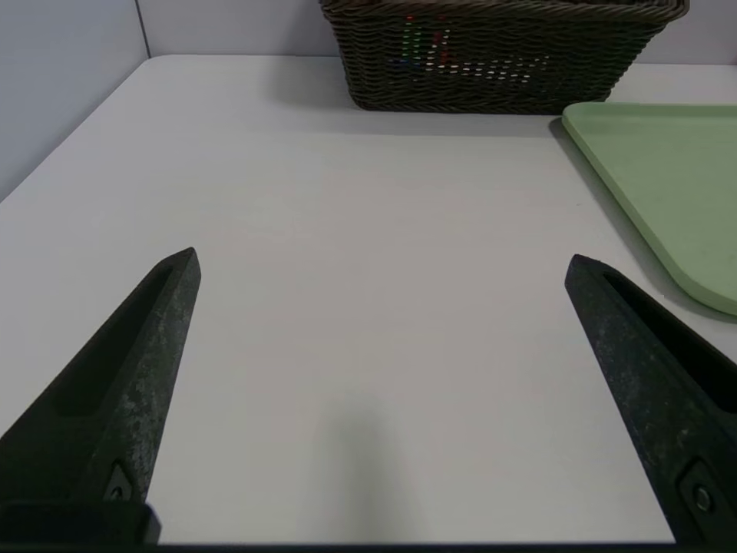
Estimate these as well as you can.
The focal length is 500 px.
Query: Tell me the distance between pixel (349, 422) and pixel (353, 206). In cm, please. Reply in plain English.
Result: About 16.8cm apart.
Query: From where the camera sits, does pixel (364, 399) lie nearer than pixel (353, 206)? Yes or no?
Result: yes
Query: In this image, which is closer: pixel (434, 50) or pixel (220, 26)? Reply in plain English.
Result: I'd say pixel (434, 50).
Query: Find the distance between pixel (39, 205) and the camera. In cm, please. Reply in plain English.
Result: The camera is 33.0cm from pixel (39, 205).
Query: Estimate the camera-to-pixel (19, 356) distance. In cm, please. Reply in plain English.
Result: 23.0cm from the camera.
